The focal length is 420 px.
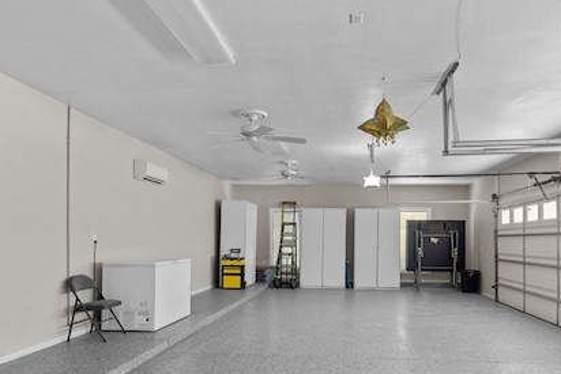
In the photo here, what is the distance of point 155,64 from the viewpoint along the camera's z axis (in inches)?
149

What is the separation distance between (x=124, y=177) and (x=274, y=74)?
333 centimetres

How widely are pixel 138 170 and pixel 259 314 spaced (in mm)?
2881

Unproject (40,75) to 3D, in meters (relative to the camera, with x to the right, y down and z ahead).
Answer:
(-2.18, -1.00, 4.15)

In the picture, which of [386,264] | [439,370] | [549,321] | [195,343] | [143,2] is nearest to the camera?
[143,2]

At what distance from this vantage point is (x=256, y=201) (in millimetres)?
11585

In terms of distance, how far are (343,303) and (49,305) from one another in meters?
4.90

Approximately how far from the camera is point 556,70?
3.46 m

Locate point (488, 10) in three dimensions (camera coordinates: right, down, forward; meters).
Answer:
(1.30, -1.10, 2.62)

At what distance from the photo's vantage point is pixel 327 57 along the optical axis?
11.2 feet

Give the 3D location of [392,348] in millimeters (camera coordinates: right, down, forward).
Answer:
(1271, 1830, 4525)

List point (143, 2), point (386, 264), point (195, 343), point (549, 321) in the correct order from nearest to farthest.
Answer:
point (143, 2) → point (195, 343) → point (549, 321) → point (386, 264)

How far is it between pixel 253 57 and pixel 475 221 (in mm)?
8433

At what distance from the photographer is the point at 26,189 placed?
438 cm

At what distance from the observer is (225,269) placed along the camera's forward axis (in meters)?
9.59

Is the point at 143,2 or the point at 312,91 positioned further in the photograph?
the point at 312,91

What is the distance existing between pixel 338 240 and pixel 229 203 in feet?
9.17

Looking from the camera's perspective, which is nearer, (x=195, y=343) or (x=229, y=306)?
(x=195, y=343)

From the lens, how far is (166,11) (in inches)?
109

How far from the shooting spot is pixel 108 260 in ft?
18.8

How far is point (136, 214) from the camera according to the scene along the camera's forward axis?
6532mm

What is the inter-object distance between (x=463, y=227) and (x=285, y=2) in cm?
931

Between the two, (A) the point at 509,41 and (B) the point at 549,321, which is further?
(B) the point at 549,321
